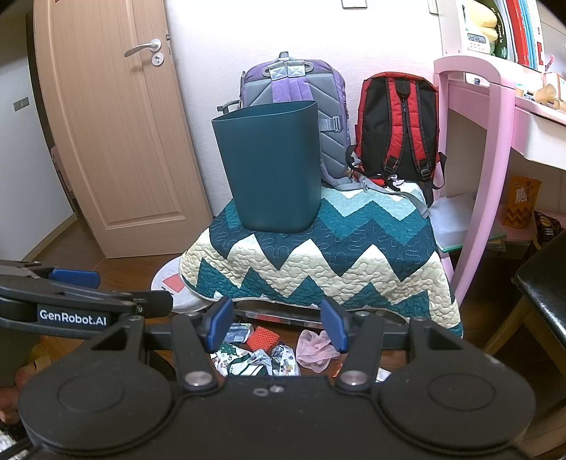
From where this photo was taken, how far away is the point at column 248, row 270?
A: 67.3cm
B: 46.3cm
A
the depth at the point at column 116, row 303?
A: 6.0cm
B: 11.4cm
B
Which object, the point at column 257, row 175 or the point at column 397, row 93, has more distance to the camera?
A: the point at column 397, row 93
B: the point at column 257, row 175
A
distance from camera to the point at column 170, row 289?
A: 133.9cm
B: 86.1cm
B
How far away from the viewer does the point at column 433, row 184 sit?
A: 36.2cm
B: 74.0cm
B
I'm checking: the point at column 341, row 62 further than 170cm from the camera?
A: No
B: Yes
A
